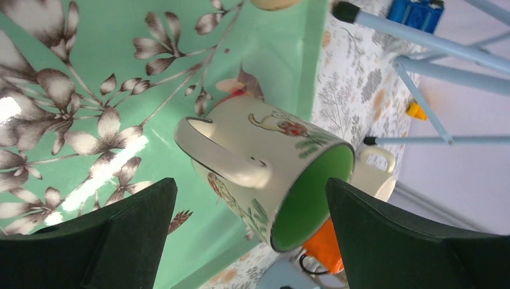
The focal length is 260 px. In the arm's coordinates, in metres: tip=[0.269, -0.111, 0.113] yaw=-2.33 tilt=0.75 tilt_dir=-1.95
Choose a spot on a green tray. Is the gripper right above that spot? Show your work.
Green tray: pixel (87, 150)
Spot straight below the gripper: (244, 173)
Gap right in the picture ≈ -0.065 m
Gap up in the picture ≈ -0.004 m
Picture right, in the arm's axes = (cos(yaw), sin(yaw)) = (cos(-2.33), sin(-2.33)) = (-0.688, -0.725)
Picture up, in the arm's axes = (-sin(yaw), cos(yaw)) = (0.725, -0.688)
Move = gap right * picture right + gap up * picture up = -0.065 * (-0.688, -0.725) + (-0.004) * (0.725, -0.688) = (0.042, 0.050) m
New position = tip + move = (0.269, -0.111) + (0.042, 0.050) = (0.311, -0.061) m
Distance to move = sqrt(0.042^2 + 0.050^2) = 0.065 m
Lined up (within 0.02 m)? 0.065 >= 0.02, so no
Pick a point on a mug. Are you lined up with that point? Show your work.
Mug: pixel (268, 158)
Spot straight below the gripper: (244, 173)
Gap right in the picture ≈ 0.027 m
Gap up in the picture ≈ -0.006 m (measured in the arm's xy plane; from this camera angle, the point appears above the landing spot)
Picture right, in the arm's axes = (cos(yaw), sin(yaw)) = (cos(-2.33), sin(-2.33)) = (-0.688, -0.725)
Picture up, in the arm's axes = (-sin(yaw), cos(yaw)) = (0.725, -0.688)
Move = gap right * picture right + gap up * picture up = 0.027 * (-0.688, -0.725) + (-0.006) * (0.725, -0.688) = (-0.023, -0.015) m
New position = tip + move = (0.269, -0.111) + (-0.023, -0.015) = (0.246, -0.126) m
Distance to move = sqrt((-0.023)^2 + (-0.015)^2) = 0.027 m
Lined up (within 0.02 m)? 0.027 >= 0.02, so no
